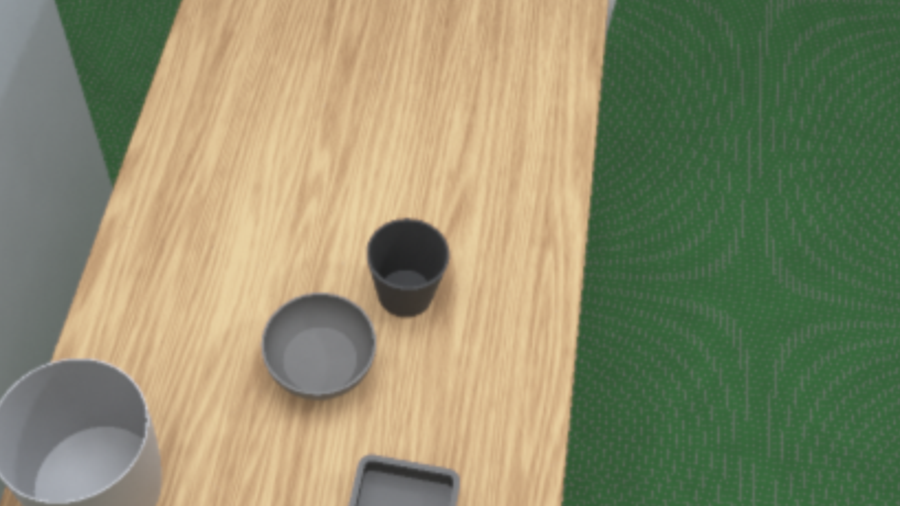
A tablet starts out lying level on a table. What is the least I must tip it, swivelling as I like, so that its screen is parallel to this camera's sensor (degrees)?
about 32 deg
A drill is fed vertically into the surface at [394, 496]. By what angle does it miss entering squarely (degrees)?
about 0 deg
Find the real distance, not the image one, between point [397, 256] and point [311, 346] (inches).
about 5 in
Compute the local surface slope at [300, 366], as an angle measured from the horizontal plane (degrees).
about 0 deg
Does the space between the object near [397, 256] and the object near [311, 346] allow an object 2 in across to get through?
no
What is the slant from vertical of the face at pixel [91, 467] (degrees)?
about 90 deg
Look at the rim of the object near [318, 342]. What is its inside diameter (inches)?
about 4 in
